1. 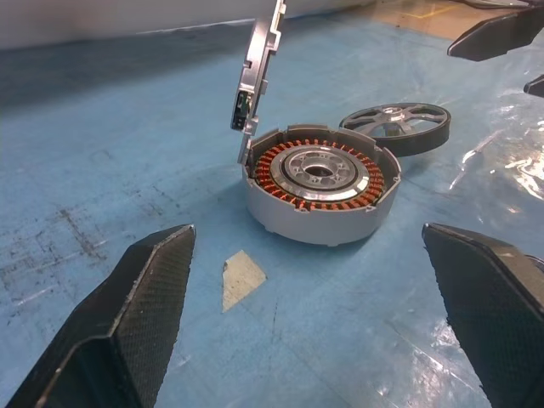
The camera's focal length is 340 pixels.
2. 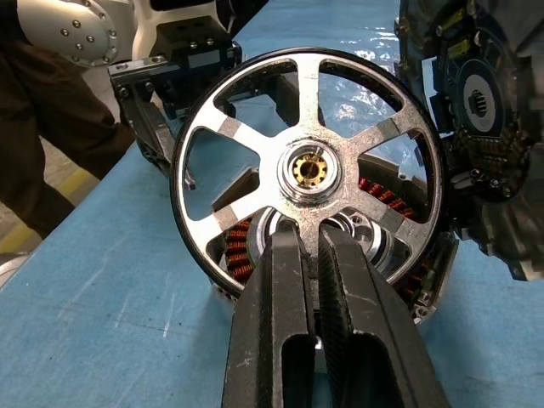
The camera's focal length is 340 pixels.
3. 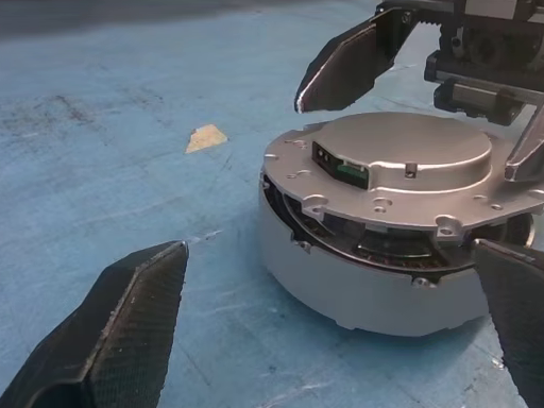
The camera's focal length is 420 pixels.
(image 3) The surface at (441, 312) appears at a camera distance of 0.119 meters.
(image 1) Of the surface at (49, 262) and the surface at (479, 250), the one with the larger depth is the surface at (49, 262).
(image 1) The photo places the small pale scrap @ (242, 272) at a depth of 0.177 meters.
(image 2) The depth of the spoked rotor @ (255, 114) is 0.249 meters.
